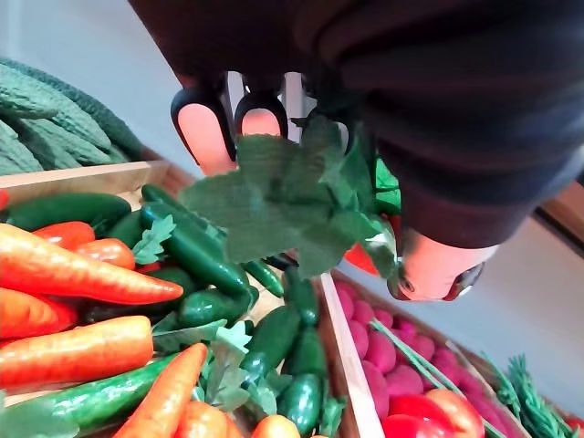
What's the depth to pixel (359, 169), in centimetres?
10.2 cm

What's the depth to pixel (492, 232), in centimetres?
7.9 cm

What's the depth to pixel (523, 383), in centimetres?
51.4 cm

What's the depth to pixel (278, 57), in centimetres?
7.3 cm

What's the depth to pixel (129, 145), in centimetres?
38.0 cm

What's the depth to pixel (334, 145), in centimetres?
9.7 cm

